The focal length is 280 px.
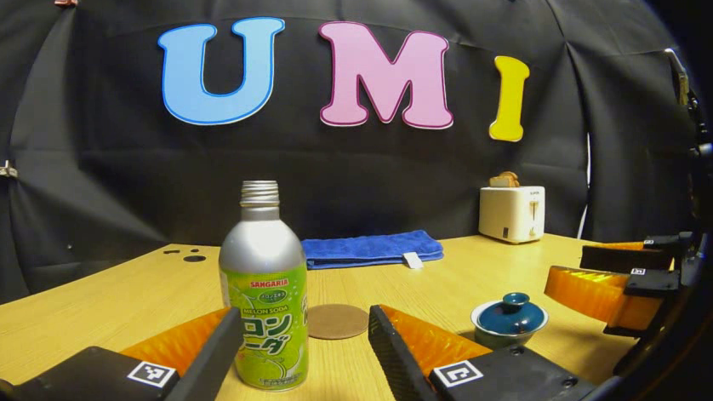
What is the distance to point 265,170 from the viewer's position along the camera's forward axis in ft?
2.06

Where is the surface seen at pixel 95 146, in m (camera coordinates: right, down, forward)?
(-0.685, -0.158, 0.460)

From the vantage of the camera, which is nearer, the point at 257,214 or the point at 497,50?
the point at 257,214

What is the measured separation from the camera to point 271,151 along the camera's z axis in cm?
62.0

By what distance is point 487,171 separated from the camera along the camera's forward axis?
0.76 metres

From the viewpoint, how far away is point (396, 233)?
74.6 cm

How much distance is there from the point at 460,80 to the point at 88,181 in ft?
3.66

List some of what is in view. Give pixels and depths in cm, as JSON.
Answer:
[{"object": "green label", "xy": [264, 307], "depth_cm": 16.3}, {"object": "round brown coaster", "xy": [338, 321], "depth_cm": 33.4}]

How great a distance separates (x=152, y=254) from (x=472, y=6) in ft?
4.32

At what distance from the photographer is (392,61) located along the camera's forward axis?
62.9 cm

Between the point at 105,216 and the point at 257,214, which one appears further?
the point at 105,216

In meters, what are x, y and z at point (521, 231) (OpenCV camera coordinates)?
(0.454, 0.099, 0.643)

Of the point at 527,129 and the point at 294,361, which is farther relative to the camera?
the point at 527,129

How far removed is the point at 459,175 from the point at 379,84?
367 mm

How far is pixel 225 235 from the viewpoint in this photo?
0.64 m

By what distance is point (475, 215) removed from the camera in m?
0.79

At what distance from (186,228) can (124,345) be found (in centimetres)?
47.7

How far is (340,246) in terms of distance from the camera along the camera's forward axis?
0.65 metres
